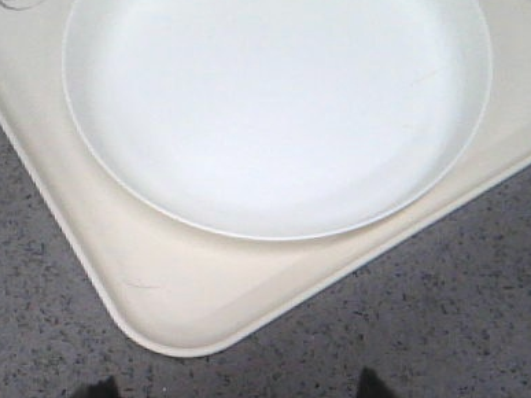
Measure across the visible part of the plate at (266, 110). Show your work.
Actual size: about 17.5 cm
Edge pixels: (70, 110), (483, 110)
Size in the image = 483 - 70 = 413 px
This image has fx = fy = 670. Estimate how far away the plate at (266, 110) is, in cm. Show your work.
Distance from the camera = focal length * actual size / size in the image = 670 * 17.5 / 413 = 28.4 cm
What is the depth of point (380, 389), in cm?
11.6
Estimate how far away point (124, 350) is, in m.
0.27
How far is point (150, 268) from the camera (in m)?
0.28
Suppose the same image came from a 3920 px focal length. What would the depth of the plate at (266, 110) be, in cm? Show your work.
Distance from the camera = focal length * actual size / size in the image = 3920 * 17.5 / 413 = 166.1 cm
